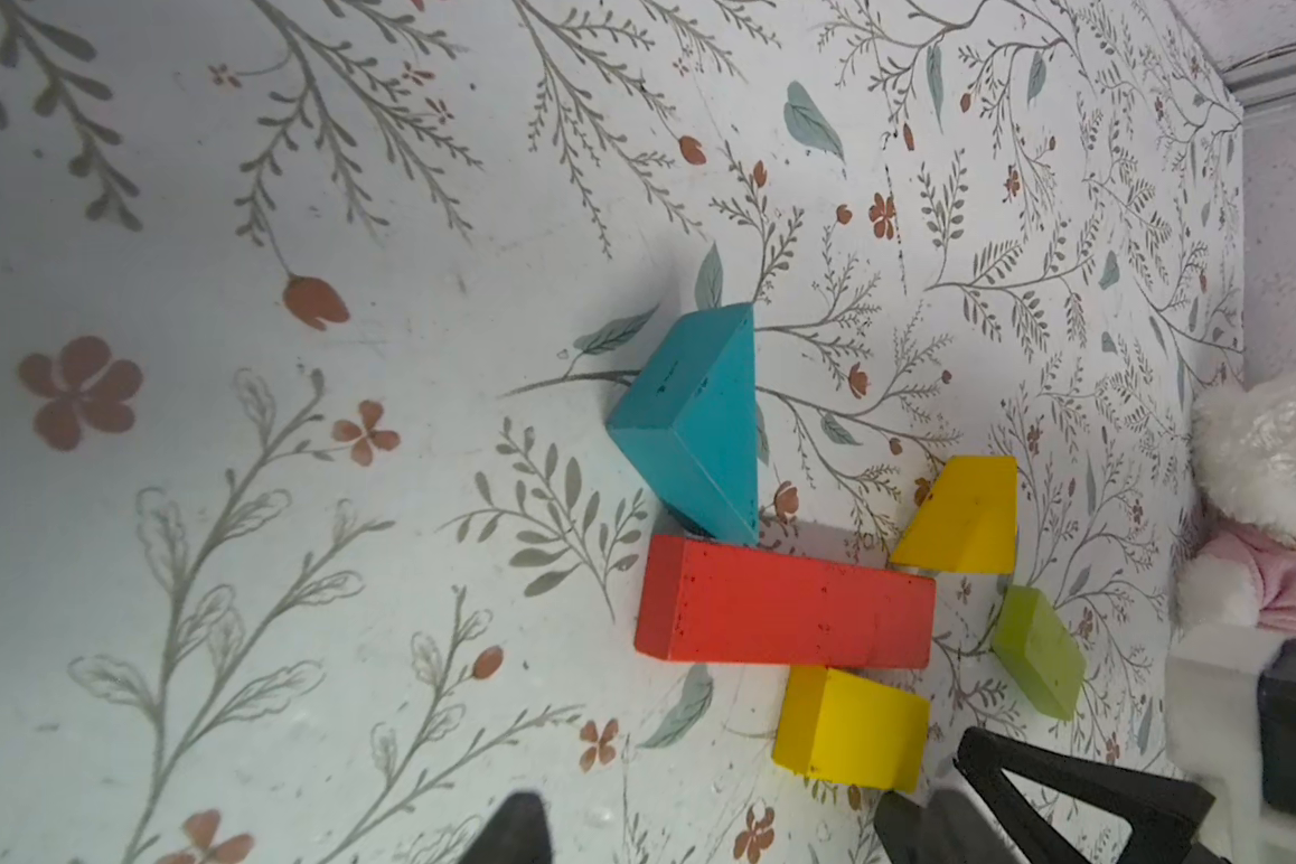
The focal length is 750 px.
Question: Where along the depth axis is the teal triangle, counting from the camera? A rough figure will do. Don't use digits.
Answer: Seven inches

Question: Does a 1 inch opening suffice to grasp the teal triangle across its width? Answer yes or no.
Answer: No

